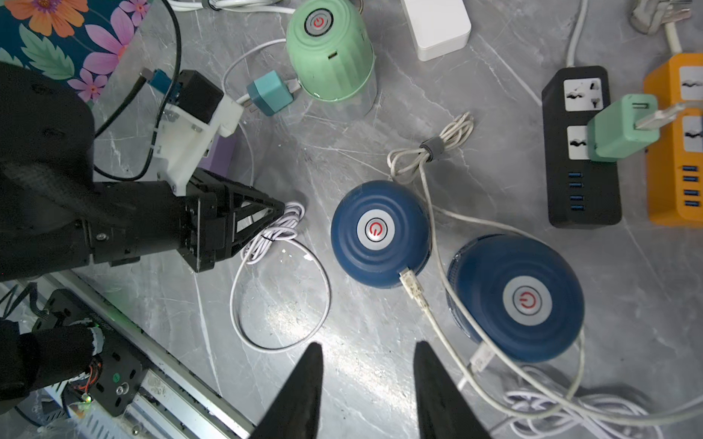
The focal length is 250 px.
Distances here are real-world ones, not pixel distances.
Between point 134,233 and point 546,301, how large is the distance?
0.30m

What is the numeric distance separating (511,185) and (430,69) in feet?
0.57

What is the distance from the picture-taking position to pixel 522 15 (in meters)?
0.30

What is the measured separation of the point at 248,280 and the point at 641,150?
474mm

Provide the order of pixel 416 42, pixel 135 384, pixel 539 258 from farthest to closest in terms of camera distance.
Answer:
pixel 135 384
pixel 416 42
pixel 539 258

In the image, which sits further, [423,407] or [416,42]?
[416,42]

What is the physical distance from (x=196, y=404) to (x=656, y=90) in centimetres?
62.1

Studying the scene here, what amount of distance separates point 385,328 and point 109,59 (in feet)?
2.28

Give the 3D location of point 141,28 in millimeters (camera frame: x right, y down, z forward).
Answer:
(-384, -326, 467)

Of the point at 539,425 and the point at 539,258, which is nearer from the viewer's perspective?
the point at 539,258

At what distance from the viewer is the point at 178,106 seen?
8.20 inches

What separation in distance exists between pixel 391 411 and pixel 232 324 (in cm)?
21.4

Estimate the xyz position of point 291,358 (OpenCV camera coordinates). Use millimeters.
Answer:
(-72, 156, 312)

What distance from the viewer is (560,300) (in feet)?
0.52

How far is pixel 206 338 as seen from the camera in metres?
0.34

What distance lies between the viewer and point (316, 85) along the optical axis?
0.26 m

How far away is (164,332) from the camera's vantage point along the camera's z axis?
0.36 metres

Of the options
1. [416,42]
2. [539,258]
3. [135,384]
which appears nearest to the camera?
[539,258]

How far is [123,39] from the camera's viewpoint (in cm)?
51.3

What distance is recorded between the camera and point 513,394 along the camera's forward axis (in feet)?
0.82

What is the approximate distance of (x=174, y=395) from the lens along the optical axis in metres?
0.34

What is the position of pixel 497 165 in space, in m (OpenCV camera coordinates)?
(0.171, -0.059, 0.287)

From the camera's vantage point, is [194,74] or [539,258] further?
[194,74]
